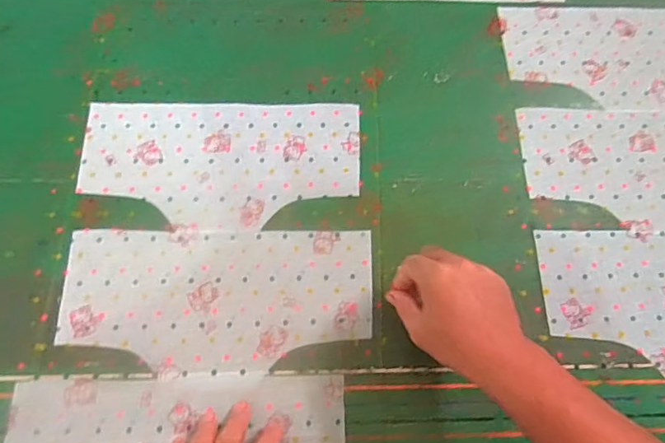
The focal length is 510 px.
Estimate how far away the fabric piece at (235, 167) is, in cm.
60.0
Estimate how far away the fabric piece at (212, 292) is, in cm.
54.5
